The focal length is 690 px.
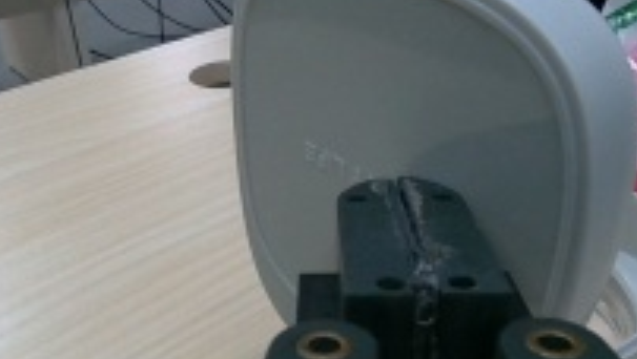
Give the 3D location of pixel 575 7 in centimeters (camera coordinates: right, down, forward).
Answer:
(3.3, -2.2, 8.6)

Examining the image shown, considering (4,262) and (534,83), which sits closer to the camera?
(534,83)

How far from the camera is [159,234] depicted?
1.113 feet

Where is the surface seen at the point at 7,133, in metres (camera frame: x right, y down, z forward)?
(-0.193, -0.028, 0.431)

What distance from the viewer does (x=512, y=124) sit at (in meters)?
0.090

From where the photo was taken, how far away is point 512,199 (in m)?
0.094

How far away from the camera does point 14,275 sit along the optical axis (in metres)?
0.314

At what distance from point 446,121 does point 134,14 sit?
168.5 centimetres

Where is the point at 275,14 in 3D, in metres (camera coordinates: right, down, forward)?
(-0.008, -0.031, 0.129)

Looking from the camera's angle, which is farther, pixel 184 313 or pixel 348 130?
pixel 184 313

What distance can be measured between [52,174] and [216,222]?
109 millimetres

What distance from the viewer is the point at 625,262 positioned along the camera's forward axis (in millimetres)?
177

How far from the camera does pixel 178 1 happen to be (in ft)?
5.571

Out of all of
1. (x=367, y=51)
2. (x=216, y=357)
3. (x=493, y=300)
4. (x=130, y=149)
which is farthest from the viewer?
(x=130, y=149)

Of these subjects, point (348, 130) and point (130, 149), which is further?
point (130, 149)

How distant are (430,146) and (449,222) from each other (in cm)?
1.6

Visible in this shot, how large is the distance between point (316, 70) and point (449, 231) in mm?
47

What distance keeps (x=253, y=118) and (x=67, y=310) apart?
6.97 inches

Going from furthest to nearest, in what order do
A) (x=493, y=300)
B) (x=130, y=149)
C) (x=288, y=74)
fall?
1. (x=130, y=149)
2. (x=288, y=74)
3. (x=493, y=300)

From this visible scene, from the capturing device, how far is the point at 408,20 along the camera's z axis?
96mm

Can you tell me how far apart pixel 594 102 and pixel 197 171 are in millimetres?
323

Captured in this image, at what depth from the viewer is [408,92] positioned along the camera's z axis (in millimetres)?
105

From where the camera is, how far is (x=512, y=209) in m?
0.094
